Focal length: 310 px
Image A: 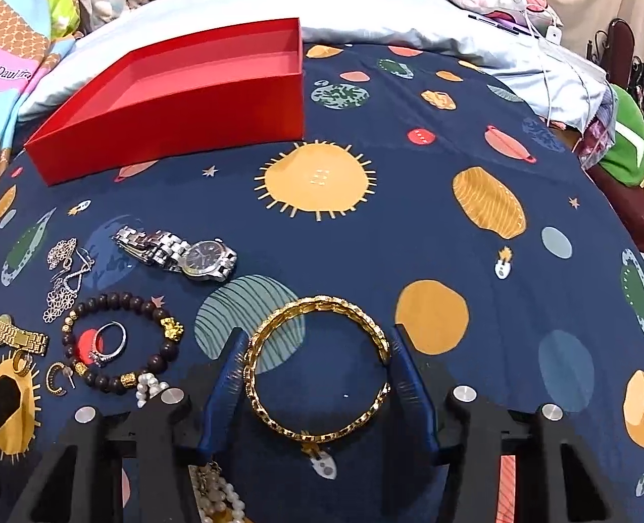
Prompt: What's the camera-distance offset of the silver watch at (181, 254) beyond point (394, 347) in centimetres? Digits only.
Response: 3.9

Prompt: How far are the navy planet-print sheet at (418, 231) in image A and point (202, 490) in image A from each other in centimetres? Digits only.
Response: 15.3

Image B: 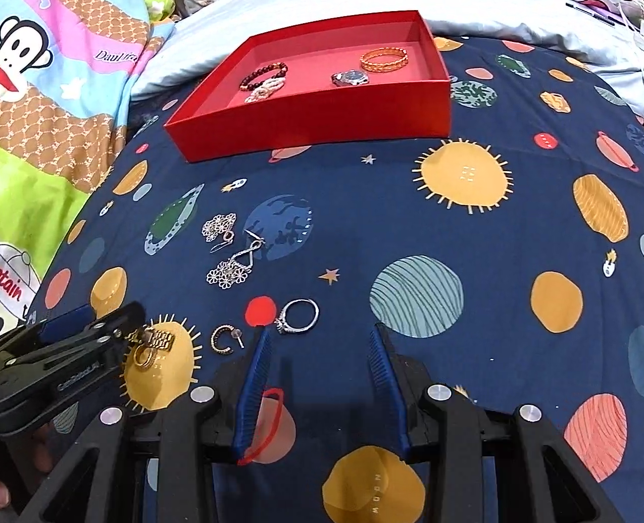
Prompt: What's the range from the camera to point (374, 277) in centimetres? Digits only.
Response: 16.9

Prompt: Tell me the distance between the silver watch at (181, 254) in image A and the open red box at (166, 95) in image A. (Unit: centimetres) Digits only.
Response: 10.4

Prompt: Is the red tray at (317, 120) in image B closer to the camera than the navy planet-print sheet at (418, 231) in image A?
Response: No

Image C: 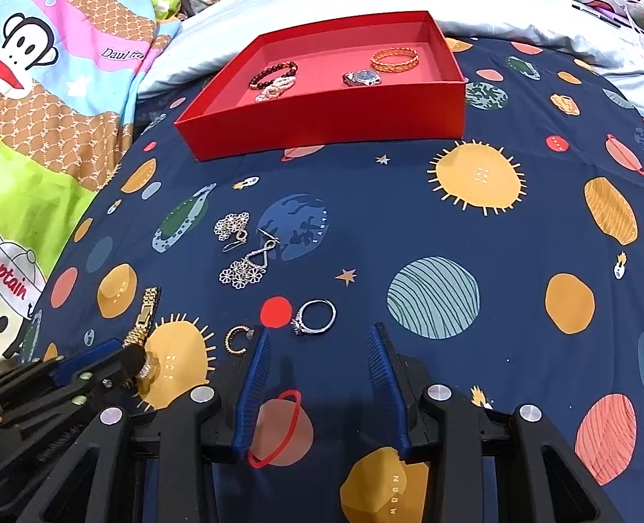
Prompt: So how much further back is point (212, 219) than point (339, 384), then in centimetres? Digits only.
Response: 8.3

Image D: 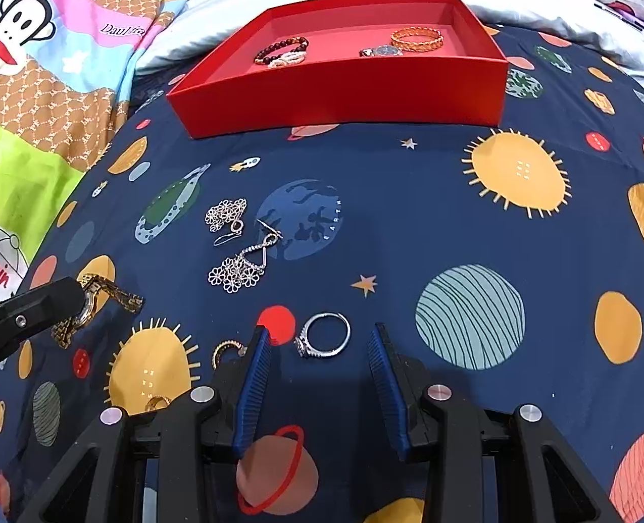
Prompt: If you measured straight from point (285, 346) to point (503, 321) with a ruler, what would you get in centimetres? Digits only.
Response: 9.5

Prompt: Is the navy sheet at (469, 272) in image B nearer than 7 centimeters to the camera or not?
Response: No

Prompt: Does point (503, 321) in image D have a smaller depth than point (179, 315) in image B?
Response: Yes

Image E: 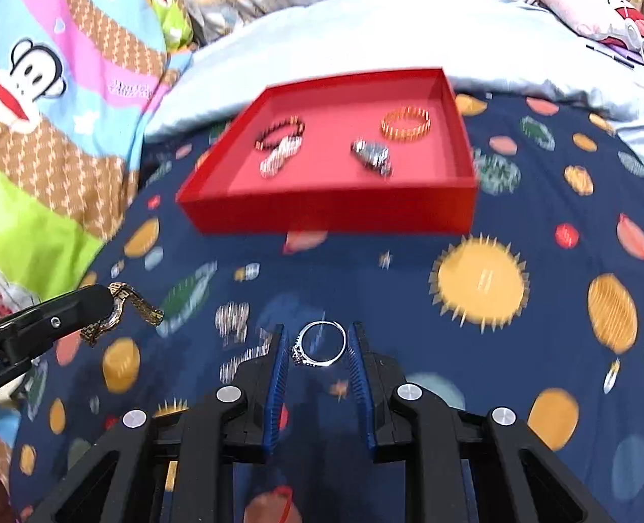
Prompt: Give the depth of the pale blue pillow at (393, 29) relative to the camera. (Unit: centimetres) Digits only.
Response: 50.9

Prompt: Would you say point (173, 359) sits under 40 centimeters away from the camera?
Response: Yes

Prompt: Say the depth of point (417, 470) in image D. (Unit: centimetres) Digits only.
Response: 9.4

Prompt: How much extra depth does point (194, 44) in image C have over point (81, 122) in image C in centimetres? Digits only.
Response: 8.3

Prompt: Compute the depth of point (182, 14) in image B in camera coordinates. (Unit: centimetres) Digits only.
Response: 78.3

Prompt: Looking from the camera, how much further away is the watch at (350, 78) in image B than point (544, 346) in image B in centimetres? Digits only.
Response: 13.5

